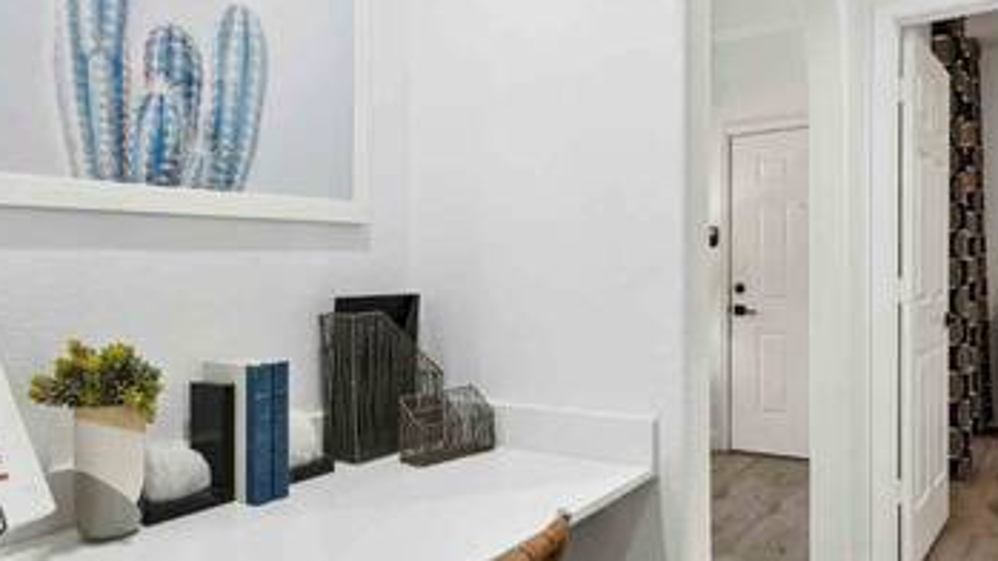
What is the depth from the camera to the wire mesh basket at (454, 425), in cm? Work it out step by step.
Edges: (400, 425), (496, 425)
Real size across the line of sight ≈ 19.9 cm
Apparent size = 496 - 400 = 96 px
Focal length ≈ 810 px
Distance = focal length × real size / apparent size = 810 × 19.9 / 96 = 167.9 cm
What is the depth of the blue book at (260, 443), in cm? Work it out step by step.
Edges: (260, 365), (260, 504)
Real size across the line of sight ≈ 23.7 cm
Apparent size = 504 - 365 = 139 px
Distance = focal length × real size / apparent size = 810 × 23.7 / 139 = 138.1 cm
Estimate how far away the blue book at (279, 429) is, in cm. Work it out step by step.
Edges: (279, 361), (281, 497)
Real size across the line of sight ≈ 23.7 cm
Apparent size = √((281 - 279)² + (497 - 361)²) = 136 px
Distance = focal length × real size / apparent size = 810 × 23.7 / 136 = 141.2 cm
